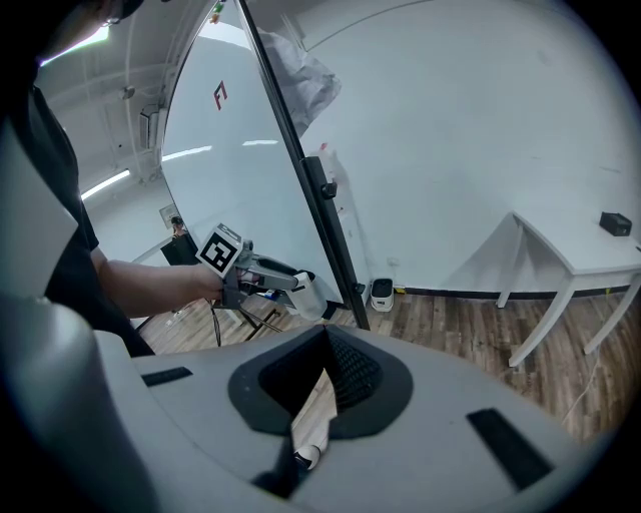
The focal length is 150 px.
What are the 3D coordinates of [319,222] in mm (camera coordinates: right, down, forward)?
(-5, -53, 258)

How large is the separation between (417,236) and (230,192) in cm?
113.0

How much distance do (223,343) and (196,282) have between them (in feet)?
6.000

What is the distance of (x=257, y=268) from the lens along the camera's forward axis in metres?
0.277

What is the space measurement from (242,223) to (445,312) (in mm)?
1455

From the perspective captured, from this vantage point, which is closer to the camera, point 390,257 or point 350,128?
point 350,128

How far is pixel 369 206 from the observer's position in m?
1.066

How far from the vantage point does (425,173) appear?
2.491 ft

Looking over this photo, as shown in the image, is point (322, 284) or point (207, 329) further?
point (207, 329)

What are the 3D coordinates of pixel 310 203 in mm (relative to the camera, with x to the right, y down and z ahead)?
(-20, -83, 247)

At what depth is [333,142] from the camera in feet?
3.068

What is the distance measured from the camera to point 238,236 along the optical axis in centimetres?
28.4

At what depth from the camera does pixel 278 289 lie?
11.37 inches

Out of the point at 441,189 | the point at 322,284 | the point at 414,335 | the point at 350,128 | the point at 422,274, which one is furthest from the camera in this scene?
the point at 422,274

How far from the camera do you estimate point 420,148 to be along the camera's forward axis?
697mm

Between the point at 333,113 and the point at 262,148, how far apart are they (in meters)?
0.970

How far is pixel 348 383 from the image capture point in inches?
2.91

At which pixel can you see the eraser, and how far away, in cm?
[306, 298], 33.7 cm
